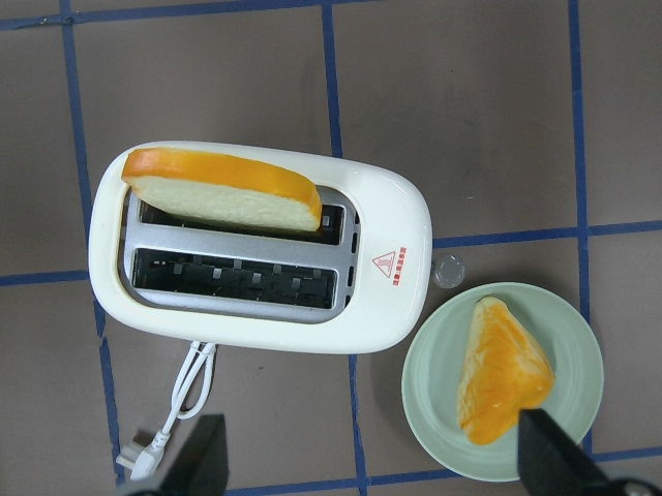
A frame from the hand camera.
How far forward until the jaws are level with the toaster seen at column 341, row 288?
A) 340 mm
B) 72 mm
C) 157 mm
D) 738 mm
C) 157 mm
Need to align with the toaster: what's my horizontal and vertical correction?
7 mm left; 14 mm up.
